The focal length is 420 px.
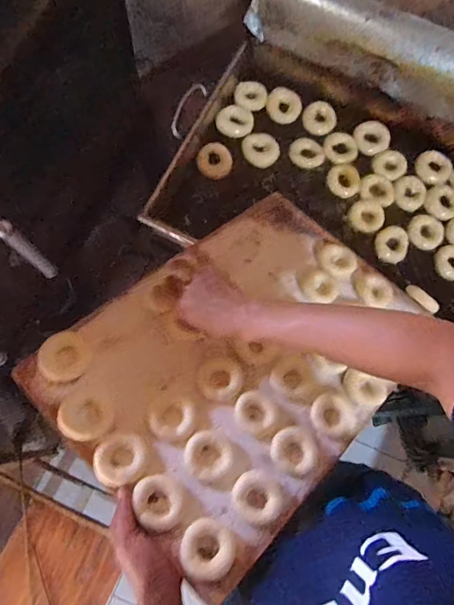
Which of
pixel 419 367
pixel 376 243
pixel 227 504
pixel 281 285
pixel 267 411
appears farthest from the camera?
pixel 376 243

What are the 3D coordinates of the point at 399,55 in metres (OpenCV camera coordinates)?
(0.356, -0.509, 0.892)

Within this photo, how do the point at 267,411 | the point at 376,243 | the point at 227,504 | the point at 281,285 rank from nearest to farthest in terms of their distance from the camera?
the point at 227,504
the point at 267,411
the point at 281,285
the point at 376,243

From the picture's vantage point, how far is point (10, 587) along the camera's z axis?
78.9cm

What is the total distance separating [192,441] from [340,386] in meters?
0.254

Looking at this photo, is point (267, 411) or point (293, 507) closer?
point (293, 507)

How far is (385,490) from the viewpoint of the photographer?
0.581 meters

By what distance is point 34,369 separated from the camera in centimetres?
59.4

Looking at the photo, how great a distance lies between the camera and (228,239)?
78.5 cm

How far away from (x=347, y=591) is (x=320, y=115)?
88.6 centimetres

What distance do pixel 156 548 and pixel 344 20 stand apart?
99.5 centimetres

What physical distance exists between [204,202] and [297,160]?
22.0 cm

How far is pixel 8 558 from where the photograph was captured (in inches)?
31.65

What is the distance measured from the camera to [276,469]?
1.883 feet

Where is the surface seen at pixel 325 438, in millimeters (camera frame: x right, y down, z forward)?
(145, 203, 610)

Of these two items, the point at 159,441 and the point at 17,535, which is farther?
the point at 17,535

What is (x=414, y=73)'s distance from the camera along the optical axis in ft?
2.789

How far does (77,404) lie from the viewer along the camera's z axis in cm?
56.5

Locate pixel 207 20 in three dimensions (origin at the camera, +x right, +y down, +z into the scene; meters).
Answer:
(-0.046, -0.663, 1.014)

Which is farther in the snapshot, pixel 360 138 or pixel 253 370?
pixel 360 138

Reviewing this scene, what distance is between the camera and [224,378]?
0.636 meters

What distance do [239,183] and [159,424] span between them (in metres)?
0.542

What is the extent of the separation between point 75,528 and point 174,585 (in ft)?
1.418
